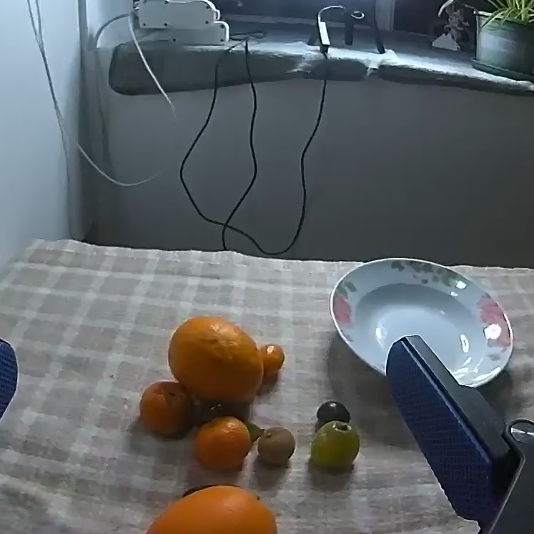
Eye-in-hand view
**Someone behind the camera is looking at the green fruit @ (336, 445). Which way should they turn their head to see the large orange @ (216, 361), right or left? Format: JSON**
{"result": "left"}

**Suppose wrapping paper unrolled sideways across the frame reached the large orange @ (216, 361) first and the green fruit @ (336, 445) second. Which edge, right or left, did it start at? Format: JSON**
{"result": "left"}

